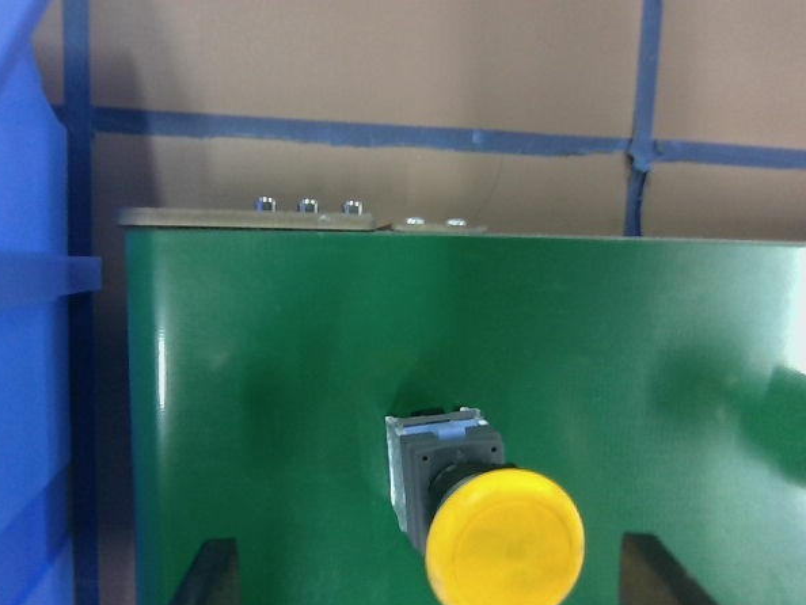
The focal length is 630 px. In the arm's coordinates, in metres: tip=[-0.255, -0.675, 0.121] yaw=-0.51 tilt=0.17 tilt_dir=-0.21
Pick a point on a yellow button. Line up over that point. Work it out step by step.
Yellow button: pixel (504, 547)
Where the gripper would land: (424, 553)
Offset right in the image ≈ 0.019 m
Offset up in the image ≈ 0.004 m
Image right, in the arm's axes = (cos(yaw), sin(yaw)) = (cos(-0.51), sin(-0.51)) = (0.873, -0.488)
Image up, in the arm's axes = (-sin(yaw), cos(yaw)) = (0.488, 0.873)
Move = offset right × image right + offset up × image up = 0.019 × (0.873, -0.488) + 0.004 × (0.488, 0.873) = (0.019, -0.006) m
Goal = tip + move = (-0.255, -0.675) + (0.019, -0.006) = (-0.236, -0.681) m
Distance to move = √(0.019² + (-0.006)²) = 0.01992 m
Lined up before the move (within 0.02 m)? 0.01992 < 0.02, so yes
